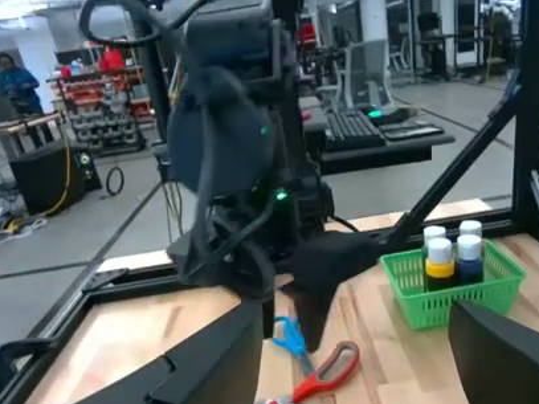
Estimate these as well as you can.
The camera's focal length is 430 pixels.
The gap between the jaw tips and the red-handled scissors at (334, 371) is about 15.3 inches.
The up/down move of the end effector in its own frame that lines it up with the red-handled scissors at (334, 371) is 9.6 inches down.
